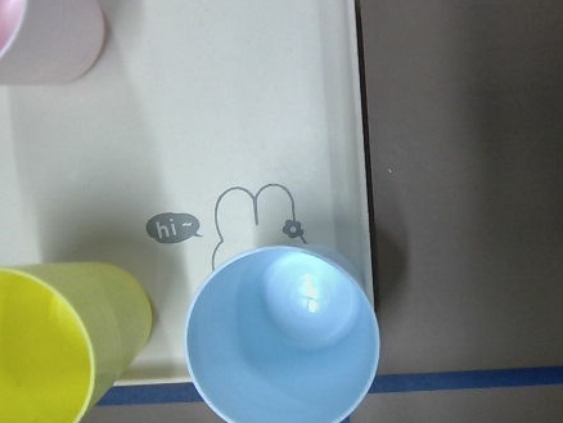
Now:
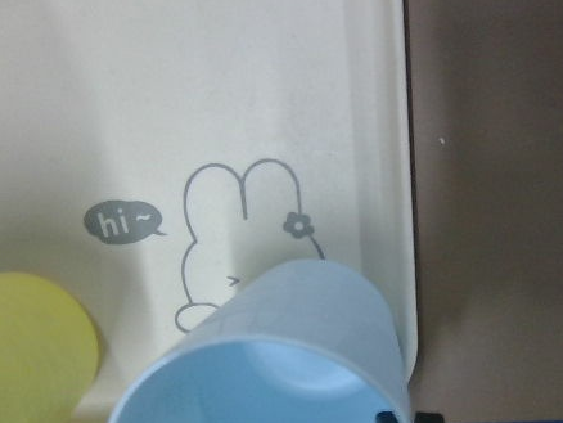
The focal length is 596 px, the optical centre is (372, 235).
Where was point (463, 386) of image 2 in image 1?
[409, 344]
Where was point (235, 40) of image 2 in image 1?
[252, 106]
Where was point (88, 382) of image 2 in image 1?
[144, 339]
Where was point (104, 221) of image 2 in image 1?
[160, 227]
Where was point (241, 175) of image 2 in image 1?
[254, 195]
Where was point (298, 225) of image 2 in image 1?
[293, 229]
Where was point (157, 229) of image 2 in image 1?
[196, 232]
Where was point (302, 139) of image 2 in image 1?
[296, 170]
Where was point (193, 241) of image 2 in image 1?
[220, 240]
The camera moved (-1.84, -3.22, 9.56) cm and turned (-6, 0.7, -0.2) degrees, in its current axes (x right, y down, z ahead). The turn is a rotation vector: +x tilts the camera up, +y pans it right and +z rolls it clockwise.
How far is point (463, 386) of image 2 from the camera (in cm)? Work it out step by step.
Match in image 1: (409, 344)
Lens distortion: small
Corrected for the turn = (409, 344) rotated by (6, -0.7, 0.2) degrees = (401, 281)
Shift in y = 281 - 386 = -105 px
Pixels from centre = 281 - 235 = 46 px
Depth = (focal length * move down - pixels from centre * move ahead) / shift = (596 * (-3.22) - 46 * 9.56) / (-105) = (-1919.12 - 439.76) / (-105) = -2358.88 / (-105) = 22.5 cm
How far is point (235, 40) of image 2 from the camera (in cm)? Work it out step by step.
Match in image 1: (252, 106)
Lens distortion: small
Corrected for the turn = (252, 106) rotated by (6, -0.7, 0.2) degrees = (241, 38)
Shift in x = 241 - 235 = 6 px, too small to triangulate
Depth by eye ~ 20.0 cm
